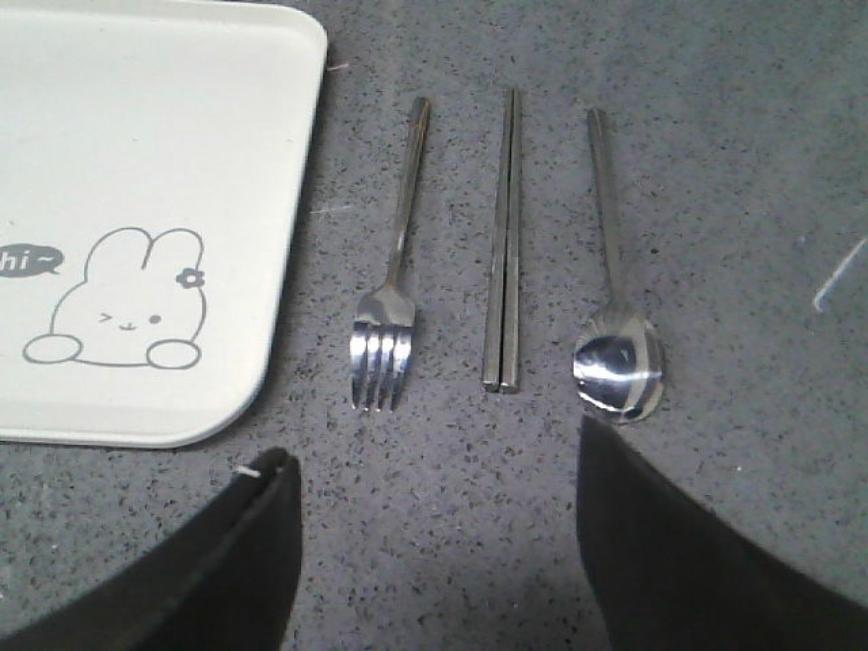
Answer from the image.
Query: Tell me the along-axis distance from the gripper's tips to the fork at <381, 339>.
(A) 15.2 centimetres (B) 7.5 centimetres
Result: A
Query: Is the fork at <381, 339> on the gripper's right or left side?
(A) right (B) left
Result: B
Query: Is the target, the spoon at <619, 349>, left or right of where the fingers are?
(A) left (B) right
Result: B
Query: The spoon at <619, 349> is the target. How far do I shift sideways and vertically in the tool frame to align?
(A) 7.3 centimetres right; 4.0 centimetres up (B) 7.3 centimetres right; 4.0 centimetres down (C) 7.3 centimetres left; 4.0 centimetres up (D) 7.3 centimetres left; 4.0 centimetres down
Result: B
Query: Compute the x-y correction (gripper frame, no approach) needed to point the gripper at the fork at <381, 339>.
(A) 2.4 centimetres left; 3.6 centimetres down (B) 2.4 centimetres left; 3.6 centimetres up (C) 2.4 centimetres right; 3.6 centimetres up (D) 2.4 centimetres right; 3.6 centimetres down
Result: A
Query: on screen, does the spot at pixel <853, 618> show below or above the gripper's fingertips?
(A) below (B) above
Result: A
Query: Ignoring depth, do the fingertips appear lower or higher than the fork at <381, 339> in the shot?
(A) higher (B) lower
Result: B
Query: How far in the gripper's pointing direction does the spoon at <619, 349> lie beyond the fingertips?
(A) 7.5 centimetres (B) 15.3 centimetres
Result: B
